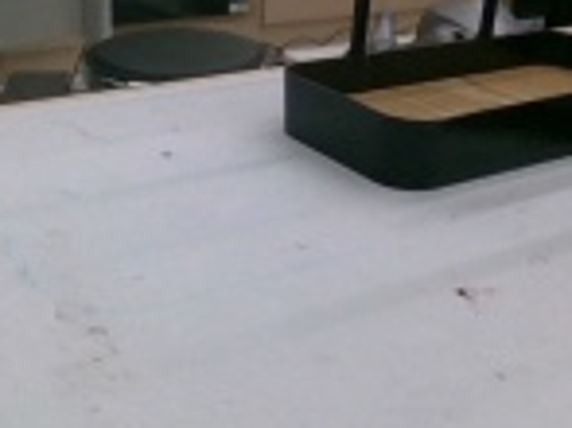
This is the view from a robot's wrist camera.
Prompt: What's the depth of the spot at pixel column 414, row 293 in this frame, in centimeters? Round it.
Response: 27 cm

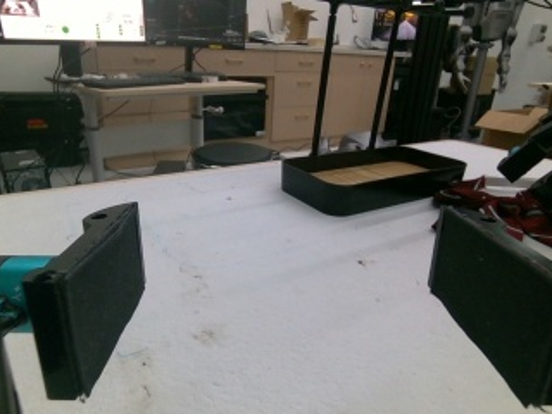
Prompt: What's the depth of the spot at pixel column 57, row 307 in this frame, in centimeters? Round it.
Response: 6 cm

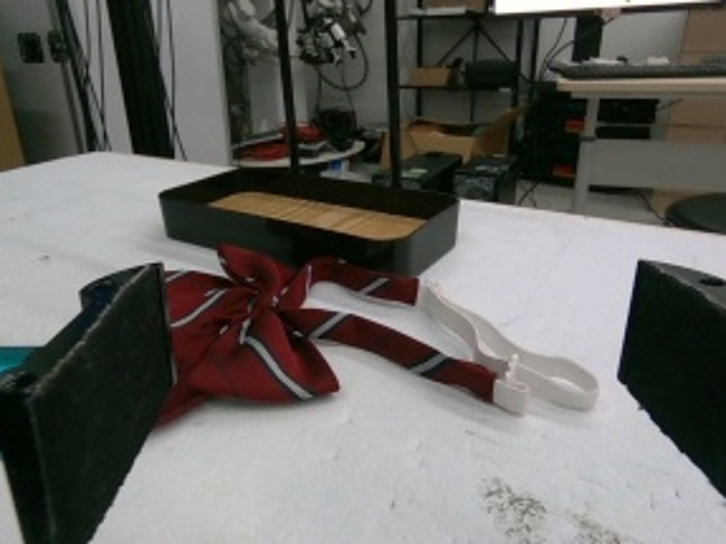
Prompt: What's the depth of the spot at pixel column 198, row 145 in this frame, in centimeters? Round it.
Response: 246 cm

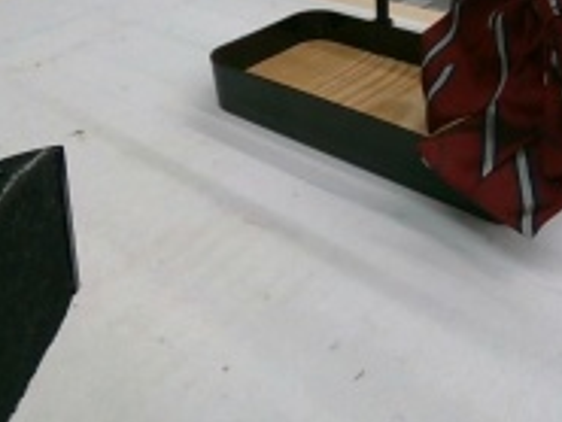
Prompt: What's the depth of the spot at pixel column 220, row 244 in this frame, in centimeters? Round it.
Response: 28 cm

